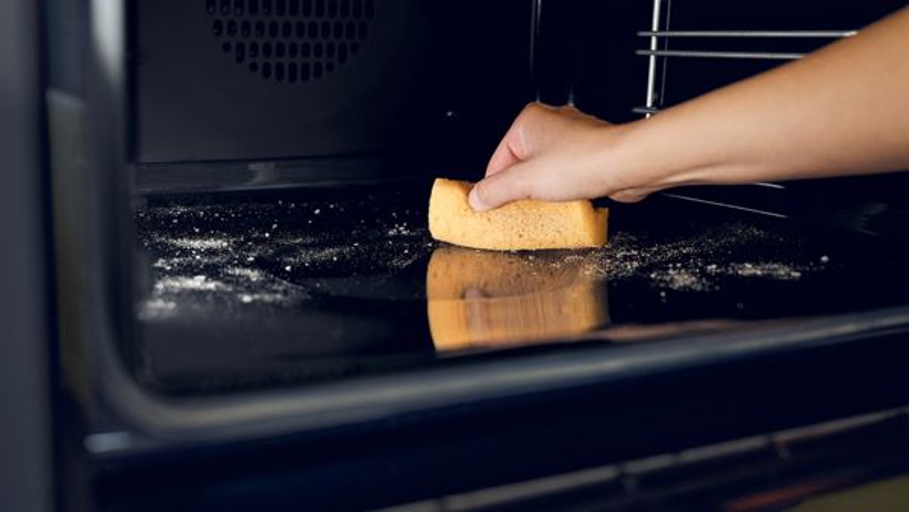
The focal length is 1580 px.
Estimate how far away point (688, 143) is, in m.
0.925
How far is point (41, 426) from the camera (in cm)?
69.7
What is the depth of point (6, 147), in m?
0.676
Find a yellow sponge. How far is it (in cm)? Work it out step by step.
Pixel: (512, 221)
Opposite edges: (429, 214), (605, 231)
Size in pixels = sqrt((605 - 429)^2 + (231 - 214)^2) = 177 px
Actual size: about 12.0 cm
Depth = focal length * actual size / size in pixels = 1580 * 12.0 / 177 = 107.1 cm
